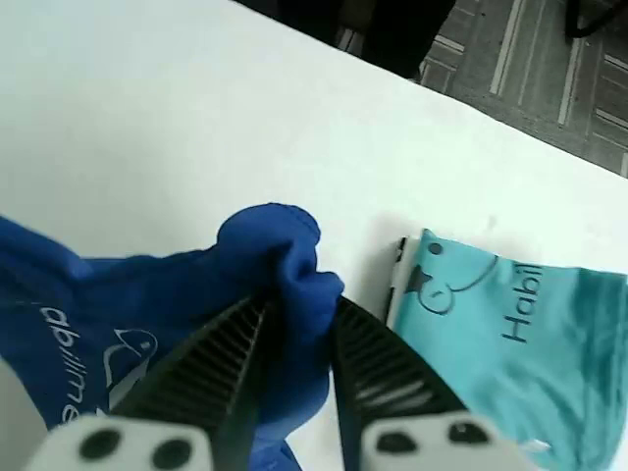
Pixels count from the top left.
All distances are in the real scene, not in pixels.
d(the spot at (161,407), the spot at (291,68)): 0.366 meters
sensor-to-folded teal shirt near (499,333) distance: 0.313 meters
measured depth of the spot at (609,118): 1.376 meters
